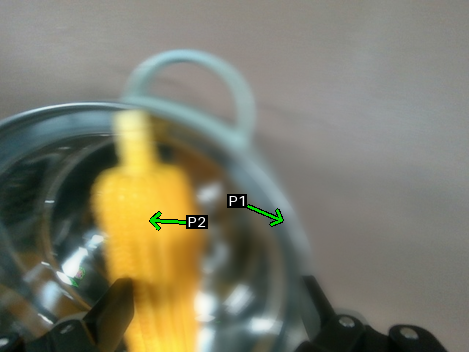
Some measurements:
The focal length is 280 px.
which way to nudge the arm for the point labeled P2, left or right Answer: left
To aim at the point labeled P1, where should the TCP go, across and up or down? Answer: 3.8 cm right, 3.3 cm up
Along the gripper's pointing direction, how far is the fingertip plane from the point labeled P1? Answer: 0.9 cm
